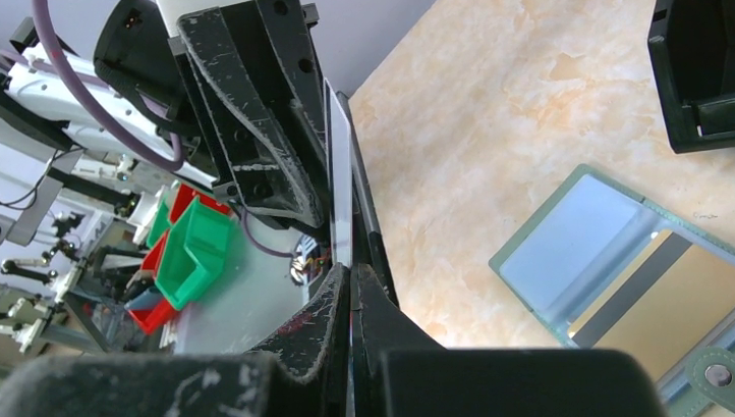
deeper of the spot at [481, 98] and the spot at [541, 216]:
The spot at [481, 98]
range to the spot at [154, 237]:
101.9 cm
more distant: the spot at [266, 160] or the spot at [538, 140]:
The spot at [538, 140]
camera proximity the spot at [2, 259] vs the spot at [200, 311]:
The spot at [200, 311]
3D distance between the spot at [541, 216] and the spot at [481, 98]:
18.1 cm
